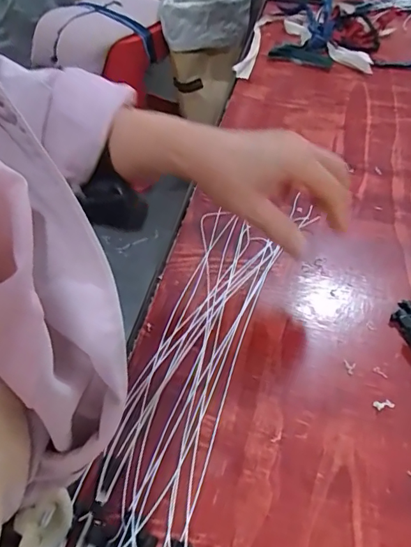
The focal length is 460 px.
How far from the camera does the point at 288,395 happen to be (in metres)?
0.368

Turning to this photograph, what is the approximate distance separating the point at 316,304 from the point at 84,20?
52.63 inches

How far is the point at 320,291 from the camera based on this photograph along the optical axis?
17.49 inches

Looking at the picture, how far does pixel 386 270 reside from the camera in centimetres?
45.8

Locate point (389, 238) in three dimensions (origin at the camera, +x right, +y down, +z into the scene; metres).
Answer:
(0.199, -0.038, 0.496)

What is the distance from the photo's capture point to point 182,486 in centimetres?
32.2

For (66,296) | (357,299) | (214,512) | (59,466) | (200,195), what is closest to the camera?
(66,296)

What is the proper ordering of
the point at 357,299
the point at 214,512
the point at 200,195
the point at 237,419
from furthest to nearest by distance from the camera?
the point at 200,195 → the point at 357,299 → the point at 237,419 → the point at 214,512

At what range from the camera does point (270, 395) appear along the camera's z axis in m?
0.368

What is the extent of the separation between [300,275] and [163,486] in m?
0.237

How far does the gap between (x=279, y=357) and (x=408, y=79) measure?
0.604 metres

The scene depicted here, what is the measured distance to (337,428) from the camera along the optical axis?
0.352 metres

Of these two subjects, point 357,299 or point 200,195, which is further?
point 200,195

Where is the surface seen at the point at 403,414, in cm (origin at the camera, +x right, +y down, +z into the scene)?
(15.3, 11.0, 36.0)

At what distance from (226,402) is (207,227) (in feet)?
0.669

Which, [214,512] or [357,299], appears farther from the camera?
[357,299]

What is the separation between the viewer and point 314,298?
0.438 meters

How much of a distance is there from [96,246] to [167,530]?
20.1 cm

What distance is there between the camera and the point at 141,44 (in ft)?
4.450

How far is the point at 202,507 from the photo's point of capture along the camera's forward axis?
0.313 meters

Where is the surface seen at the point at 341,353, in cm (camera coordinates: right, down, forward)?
(11.6, 6.8, 39.6)

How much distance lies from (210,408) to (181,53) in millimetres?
1220

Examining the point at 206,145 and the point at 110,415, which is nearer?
the point at 110,415
